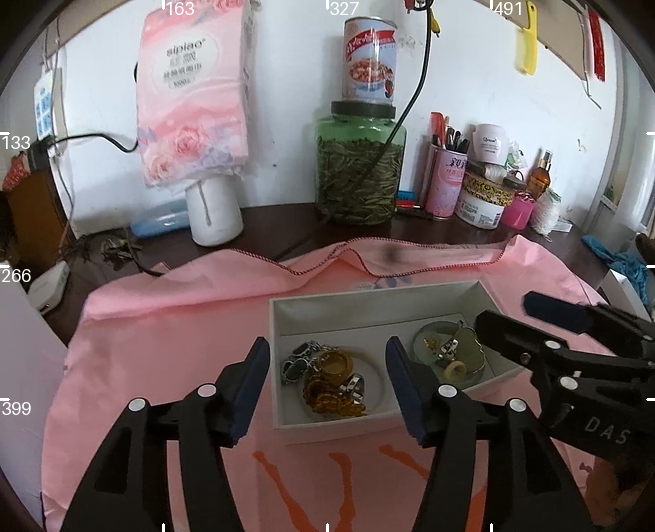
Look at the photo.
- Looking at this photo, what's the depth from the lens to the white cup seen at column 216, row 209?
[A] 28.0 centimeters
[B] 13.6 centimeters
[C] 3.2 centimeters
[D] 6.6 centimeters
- A
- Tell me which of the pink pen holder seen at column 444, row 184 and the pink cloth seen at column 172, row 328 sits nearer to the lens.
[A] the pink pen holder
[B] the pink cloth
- B
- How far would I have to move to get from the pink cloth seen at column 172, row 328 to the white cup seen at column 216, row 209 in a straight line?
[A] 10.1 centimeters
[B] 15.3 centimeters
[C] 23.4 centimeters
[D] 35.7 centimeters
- B
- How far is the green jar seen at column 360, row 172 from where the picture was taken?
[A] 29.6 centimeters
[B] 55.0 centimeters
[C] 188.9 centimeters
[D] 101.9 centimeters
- A
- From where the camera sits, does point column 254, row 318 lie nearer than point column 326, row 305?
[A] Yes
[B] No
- B
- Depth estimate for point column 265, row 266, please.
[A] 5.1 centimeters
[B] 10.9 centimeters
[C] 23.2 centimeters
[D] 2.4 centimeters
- C
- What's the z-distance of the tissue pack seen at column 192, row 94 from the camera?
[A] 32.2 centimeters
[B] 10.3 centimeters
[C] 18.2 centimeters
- C
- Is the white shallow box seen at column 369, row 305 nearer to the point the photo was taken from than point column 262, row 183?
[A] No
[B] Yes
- B
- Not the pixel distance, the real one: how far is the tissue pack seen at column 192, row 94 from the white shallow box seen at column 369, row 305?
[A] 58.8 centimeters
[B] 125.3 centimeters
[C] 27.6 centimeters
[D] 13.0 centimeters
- C
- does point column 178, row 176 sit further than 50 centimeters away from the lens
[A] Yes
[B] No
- B
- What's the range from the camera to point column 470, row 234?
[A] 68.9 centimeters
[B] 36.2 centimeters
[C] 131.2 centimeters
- B
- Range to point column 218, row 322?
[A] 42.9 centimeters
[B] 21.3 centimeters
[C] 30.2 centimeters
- B
